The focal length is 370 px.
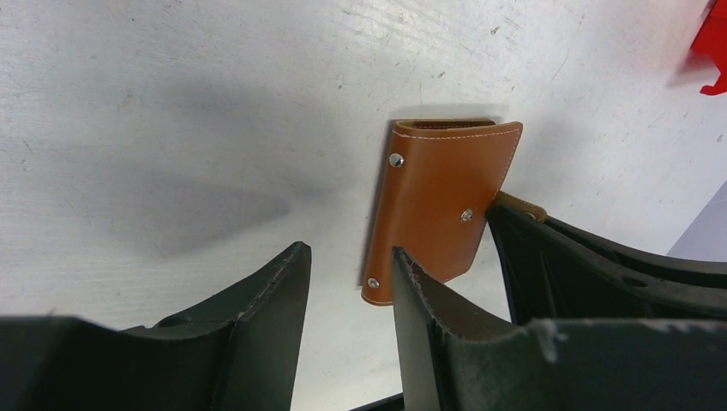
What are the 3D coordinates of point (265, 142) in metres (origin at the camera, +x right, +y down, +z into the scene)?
(-0.037, -0.026, 0.144)

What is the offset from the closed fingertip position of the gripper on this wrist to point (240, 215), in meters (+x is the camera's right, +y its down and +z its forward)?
(-0.045, -0.015, 0.005)

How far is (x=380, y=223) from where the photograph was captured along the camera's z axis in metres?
0.192

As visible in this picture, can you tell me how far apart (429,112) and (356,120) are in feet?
0.133

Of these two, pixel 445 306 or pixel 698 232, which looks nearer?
pixel 445 306

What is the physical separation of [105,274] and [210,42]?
0.094m

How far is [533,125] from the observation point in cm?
22.9

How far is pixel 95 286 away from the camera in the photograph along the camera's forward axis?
138mm

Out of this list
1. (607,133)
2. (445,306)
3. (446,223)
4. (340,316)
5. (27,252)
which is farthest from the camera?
(607,133)

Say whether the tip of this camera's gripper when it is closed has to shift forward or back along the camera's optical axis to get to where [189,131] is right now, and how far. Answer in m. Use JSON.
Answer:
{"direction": "back", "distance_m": 0.023}

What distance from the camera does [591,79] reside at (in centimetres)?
23.4

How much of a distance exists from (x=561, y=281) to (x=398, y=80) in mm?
129

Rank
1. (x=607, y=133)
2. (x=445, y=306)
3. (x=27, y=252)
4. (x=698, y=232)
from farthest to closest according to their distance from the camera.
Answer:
(x=698, y=232) → (x=607, y=133) → (x=27, y=252) → (x=445, y=306)

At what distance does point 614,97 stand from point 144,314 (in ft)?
1.040

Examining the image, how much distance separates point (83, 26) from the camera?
0.099 metres

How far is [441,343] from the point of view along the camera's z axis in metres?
0.055

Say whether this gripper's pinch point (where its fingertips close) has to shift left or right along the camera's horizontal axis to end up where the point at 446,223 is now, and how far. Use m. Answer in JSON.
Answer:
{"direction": "right", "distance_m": 0.052}

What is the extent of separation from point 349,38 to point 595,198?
0.299 m

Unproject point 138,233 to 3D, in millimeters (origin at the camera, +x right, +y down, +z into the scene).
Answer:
(-83, 9, 136)

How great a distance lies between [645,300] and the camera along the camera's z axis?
15.2cm

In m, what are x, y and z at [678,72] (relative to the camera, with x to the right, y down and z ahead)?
(0.253, -0.110, 0.293)

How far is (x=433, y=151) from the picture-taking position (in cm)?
17.3

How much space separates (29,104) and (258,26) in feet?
0.226

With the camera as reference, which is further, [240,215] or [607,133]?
[607,133]

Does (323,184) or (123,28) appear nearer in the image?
(123,28)

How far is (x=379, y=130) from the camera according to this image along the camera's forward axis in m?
0.169

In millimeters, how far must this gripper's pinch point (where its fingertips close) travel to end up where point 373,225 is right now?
53
